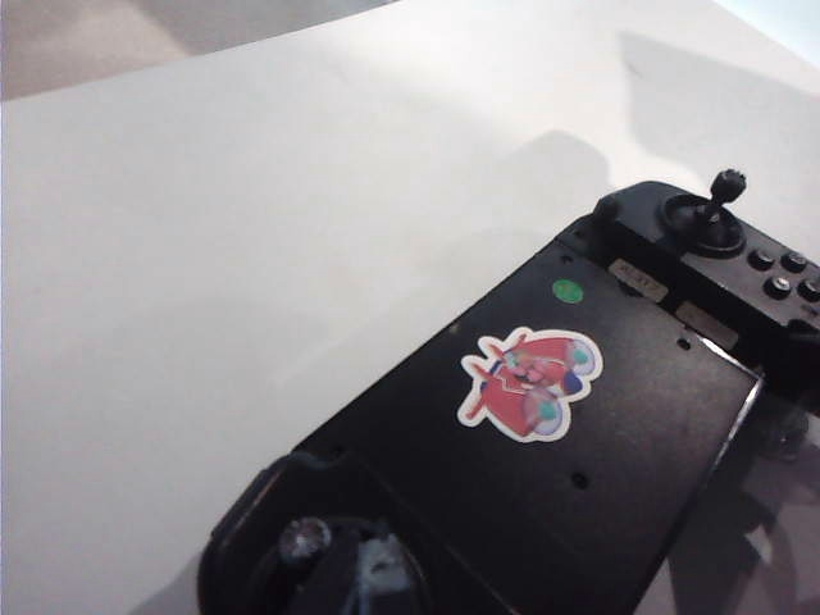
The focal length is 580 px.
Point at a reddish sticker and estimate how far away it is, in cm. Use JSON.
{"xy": [531, 374], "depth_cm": 16.4}
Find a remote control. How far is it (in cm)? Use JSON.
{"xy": [522, 470], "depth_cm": 14.5}
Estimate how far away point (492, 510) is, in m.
0.14
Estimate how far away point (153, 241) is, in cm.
19.3
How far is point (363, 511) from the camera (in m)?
0.13
